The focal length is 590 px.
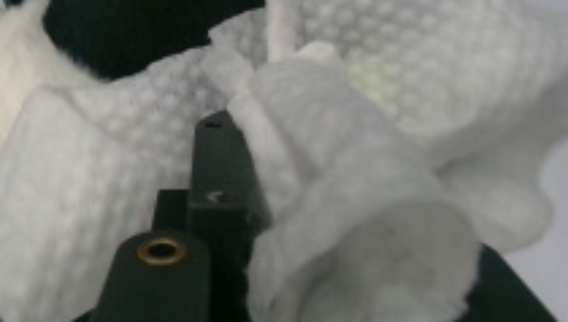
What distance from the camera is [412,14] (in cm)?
9.4

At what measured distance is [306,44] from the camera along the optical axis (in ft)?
0.327

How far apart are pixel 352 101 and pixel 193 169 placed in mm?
25

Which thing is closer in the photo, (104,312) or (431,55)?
(104,312)

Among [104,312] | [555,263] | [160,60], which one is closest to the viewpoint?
[104,312]

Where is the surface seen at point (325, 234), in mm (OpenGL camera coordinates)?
(5, -9, -74)

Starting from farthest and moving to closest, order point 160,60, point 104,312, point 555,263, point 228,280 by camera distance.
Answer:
point 555,263
point 160,60
point 228,280
point 104,312

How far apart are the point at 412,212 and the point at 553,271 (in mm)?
198

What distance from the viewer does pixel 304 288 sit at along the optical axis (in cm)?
7.6

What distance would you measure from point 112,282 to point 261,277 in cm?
2.1

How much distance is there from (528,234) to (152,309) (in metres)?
0.065

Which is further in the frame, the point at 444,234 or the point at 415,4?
the point at 415,4

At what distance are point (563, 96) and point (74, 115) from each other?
0.261ft

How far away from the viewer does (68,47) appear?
118 mm

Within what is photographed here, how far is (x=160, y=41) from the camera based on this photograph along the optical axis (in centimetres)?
12.6

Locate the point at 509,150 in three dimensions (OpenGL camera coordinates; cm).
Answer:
(3.5, 0.2, -9.8)

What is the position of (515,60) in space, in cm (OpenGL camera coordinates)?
(3.4, 1.5, -9.0)

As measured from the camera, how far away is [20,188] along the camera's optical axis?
0.312 ft

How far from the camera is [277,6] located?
0.330 feet

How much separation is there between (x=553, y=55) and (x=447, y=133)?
0.019 meters

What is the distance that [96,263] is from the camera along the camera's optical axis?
9.3cm

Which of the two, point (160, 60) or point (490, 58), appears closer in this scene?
point (490, 58)

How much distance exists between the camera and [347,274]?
7.2 centimetres
